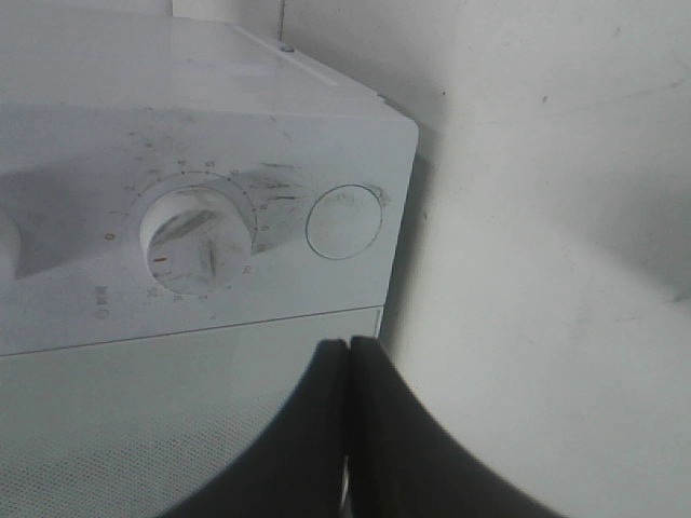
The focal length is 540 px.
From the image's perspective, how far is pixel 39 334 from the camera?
0.20 metres

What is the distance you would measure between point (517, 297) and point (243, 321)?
11.3cm

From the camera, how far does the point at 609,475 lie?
17.0 centimetres

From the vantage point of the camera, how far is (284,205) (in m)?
0.21

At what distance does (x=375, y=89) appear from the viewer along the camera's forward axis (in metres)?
0.30

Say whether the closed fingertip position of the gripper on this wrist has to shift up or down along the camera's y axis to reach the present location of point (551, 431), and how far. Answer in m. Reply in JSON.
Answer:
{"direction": "down", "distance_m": 0.037}

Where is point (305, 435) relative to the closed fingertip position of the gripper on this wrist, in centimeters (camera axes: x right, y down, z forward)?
(-0.6, -0.3, -4.2)

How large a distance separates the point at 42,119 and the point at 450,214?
159 mm

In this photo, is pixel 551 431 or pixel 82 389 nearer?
pixel 551 431

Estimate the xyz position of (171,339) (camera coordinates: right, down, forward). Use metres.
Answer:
(-0.071, 0.041, 0.221)

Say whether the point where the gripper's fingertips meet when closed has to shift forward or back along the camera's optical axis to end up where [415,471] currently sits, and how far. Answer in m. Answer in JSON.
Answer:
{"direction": "back", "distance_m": 0.052}

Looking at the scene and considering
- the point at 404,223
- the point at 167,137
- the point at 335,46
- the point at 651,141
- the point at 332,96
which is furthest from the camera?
the point at 335,46

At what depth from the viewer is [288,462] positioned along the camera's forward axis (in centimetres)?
7.1

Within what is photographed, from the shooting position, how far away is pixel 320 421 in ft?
0.27

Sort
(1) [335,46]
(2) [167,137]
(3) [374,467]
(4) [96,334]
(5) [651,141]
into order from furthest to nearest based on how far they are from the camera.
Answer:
(1) [335,46] → (4) [96,334] → (2) [167,137] → (5) [651,141] → (3) [374,467]

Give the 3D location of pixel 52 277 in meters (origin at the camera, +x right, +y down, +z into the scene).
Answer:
(-0.102, 0.014, 0.190)

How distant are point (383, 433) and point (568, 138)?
5.31 inches

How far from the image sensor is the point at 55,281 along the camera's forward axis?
0.19 meters

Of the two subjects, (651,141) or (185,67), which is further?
(185,67)

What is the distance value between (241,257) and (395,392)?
0.12 metres

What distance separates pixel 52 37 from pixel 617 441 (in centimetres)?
29.2

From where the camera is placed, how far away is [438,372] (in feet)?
0.83

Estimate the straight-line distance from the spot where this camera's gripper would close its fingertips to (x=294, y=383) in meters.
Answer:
0.15

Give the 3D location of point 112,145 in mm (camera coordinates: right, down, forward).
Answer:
(-77, -31, 179)

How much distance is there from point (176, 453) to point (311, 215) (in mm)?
129

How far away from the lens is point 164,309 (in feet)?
0.70

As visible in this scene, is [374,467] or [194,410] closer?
[374,467]
